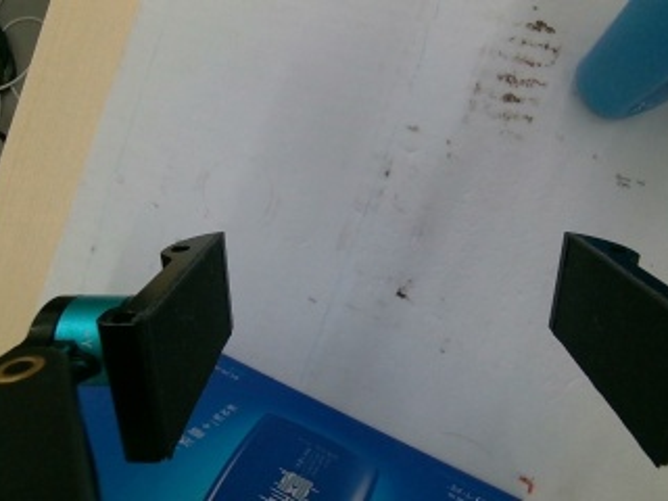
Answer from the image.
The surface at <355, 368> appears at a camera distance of 11.4 inches.
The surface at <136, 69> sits 12.8 inches from the camera.
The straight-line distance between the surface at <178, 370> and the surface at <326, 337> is 8.4 inches.
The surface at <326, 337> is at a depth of 11.6 inches.
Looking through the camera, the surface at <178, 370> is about 3.3 inches away.
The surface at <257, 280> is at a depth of 12.0 inches.
